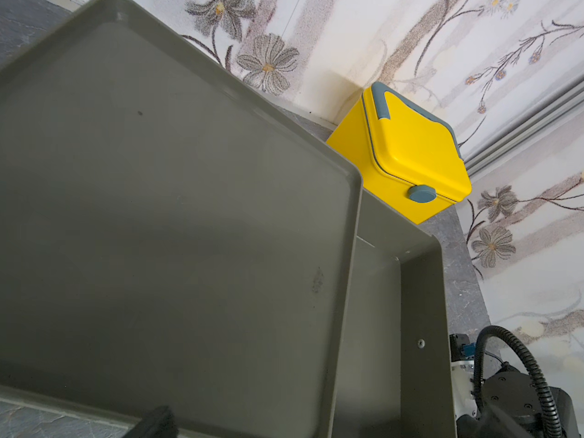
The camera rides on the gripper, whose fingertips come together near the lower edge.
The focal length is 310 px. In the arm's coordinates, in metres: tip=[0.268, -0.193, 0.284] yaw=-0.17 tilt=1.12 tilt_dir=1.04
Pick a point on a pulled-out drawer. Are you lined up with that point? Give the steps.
Pulled-out drawer: at (395, 348)
Going straight down, the gripper lands at: (239, 428)
Offset right in the image ≈ 0.169 m
Offset up in the image ≈ 0.068 m
Image right, in the arm's axes = (cos(yaw), sin(yaw)) = (cos(-0.17), sin(-0.17)) = (0.986, -0.169)
Image up, in the arm's axes = (-sin(yaw), cos(yaw)) = (0.169, 0.986)
Move = offset right * image right + offset up * image up = 0.169 * (0.986, -0.169) + 0.068 * (0.169, 0.986) = (0.178, 0.038) m
Goal = tip + move = (0.268, -0.193) + (0.178, 0.038) = (0.446, -0.155) m
Distance to move = sqrt(0.178^2 + 0.038^2) = 0.182 m
Lined up (within 0.02 m)? 0.182 >= 0.02, so no
